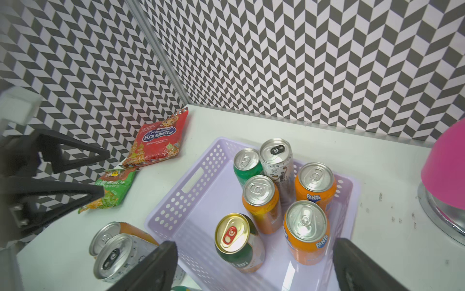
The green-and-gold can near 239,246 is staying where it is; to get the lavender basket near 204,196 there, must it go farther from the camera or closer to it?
closer
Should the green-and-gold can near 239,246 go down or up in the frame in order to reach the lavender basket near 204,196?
up
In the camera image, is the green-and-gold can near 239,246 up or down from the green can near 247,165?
down
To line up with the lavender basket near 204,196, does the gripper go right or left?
left
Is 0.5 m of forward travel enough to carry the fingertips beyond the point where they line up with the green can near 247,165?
yes
